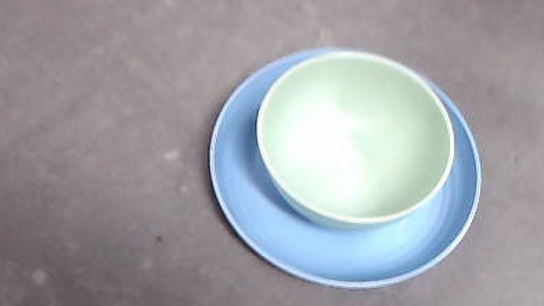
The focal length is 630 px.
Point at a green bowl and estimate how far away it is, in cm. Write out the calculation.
Position in the image: (353, 129)
Opposite edges: (316, 58), (396, 218)
Apparent span = sqrt((396 - 316)^2 + (218 - 58)^2) = 179 px
True span ≈ 13.0 cm
Distance = focal length * true span / apparent span = 630 * 13.0 / 179 = 45.8 cm
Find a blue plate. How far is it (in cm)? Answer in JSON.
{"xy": [381, 255], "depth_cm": 45.4}
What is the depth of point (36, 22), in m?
0.514
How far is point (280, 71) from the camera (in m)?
0.499
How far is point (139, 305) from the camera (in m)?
0.422
